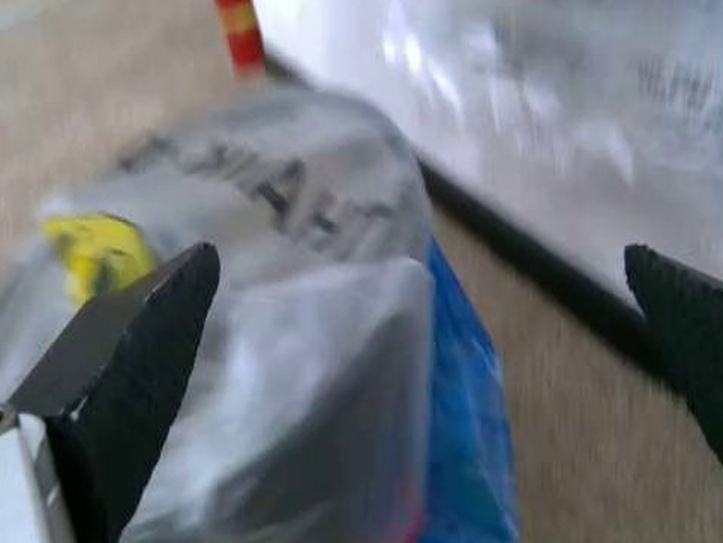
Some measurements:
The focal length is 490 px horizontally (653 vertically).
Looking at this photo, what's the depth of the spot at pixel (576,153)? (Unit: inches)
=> 11.7 in
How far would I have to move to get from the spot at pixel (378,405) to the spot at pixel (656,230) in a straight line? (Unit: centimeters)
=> 21.0 cm
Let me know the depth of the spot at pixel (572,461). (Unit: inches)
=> 16.2 in
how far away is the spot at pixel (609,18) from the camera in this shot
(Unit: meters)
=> 0.258 m
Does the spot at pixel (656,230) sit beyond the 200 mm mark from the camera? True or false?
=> true
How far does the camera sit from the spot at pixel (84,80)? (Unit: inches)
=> 47.8 in
